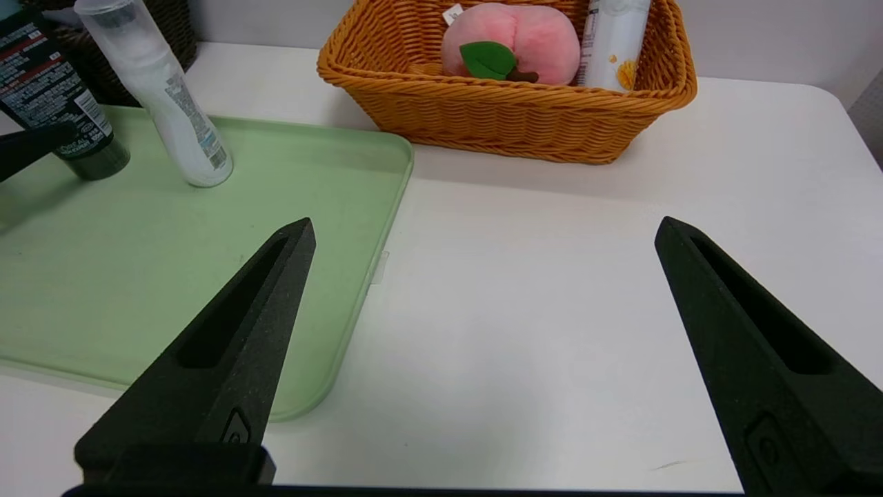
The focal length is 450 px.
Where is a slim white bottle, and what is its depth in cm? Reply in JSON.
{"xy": [118, 21], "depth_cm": 28.5}
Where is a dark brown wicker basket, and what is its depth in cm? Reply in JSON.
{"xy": [78, 42], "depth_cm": 37.8}
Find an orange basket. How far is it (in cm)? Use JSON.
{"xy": [522, 119], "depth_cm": 35.8}
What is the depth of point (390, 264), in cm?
33.8
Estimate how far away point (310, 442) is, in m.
0.26
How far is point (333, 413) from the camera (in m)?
0.27
